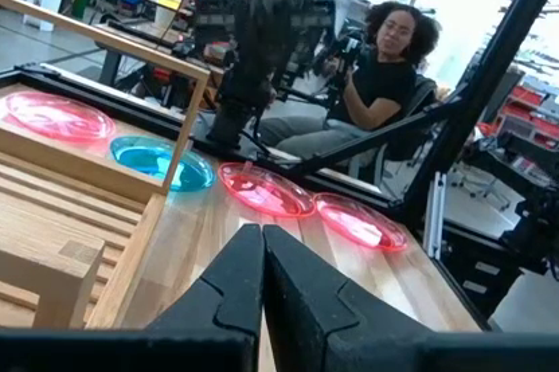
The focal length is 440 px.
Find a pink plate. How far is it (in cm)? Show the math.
Pixel: (352, 219)
Opposite edges: (315, 201), (406, 246)
Apparent span = √((406 - 315)² + (246 - 201)²) = 102 px
Physical span ≈ 15.7 cm
Distance from the camera = focal length × physical span / apparent span = 440 × 15.7 / 102 = 67.7 cm
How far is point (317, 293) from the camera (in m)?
0.069
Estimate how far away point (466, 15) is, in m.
3.943
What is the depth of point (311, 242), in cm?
58.7
